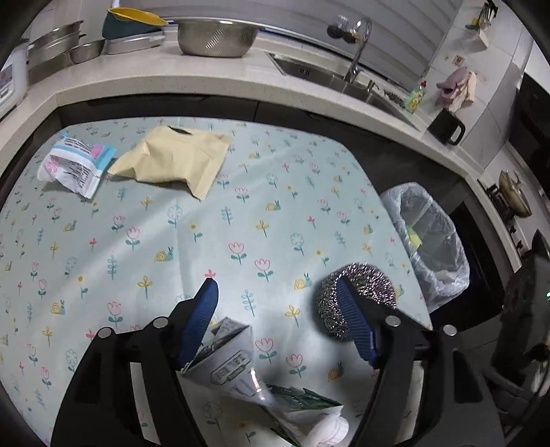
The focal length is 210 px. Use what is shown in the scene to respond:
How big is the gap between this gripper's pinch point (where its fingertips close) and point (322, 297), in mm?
80

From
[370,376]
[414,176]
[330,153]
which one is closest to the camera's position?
[370,376]

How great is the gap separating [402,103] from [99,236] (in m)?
1.27

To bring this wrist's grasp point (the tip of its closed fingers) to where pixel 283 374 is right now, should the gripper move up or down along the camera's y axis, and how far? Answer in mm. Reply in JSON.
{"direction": "down", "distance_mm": 93}

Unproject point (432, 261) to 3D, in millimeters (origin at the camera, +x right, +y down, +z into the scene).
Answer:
(397, 97, 423)

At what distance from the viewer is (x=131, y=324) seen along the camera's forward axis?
133mm

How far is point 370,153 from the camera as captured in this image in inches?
21.85

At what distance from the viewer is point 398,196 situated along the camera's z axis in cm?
33.6

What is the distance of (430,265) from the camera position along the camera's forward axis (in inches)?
16.79

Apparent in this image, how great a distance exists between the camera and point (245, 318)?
16.7 cm

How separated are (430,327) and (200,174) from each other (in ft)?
1.18

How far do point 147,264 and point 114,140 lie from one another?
238 millimetres

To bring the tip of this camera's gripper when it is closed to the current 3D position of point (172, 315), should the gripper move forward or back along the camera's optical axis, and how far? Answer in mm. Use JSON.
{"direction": "back", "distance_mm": 53}

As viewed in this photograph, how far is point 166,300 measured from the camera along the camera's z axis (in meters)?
0.16

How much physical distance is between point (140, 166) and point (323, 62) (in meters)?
0.95

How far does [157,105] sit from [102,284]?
356 millimetres

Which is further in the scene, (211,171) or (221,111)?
(221,111)

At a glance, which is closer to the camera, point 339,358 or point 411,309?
point 339,358

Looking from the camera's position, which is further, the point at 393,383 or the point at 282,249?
the point at 282,249

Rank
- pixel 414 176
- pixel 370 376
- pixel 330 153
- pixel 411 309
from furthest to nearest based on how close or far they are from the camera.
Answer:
pixel 414 176, pixel 330 153, pixel 411 309, pixel 370 376

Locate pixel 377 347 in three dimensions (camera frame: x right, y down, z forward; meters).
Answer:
(0.038, 0.046, 0.062)

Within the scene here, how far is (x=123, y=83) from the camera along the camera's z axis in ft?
0.87

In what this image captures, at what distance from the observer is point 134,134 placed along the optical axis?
26.8 cm

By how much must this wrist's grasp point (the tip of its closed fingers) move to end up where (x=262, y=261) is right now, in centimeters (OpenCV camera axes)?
(-1.3, 0.3, 7.5)

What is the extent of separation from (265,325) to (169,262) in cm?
10.4

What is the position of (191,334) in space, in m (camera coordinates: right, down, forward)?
(-0.035, 0.046, 0.073)

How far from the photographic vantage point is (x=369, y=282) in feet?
0.59
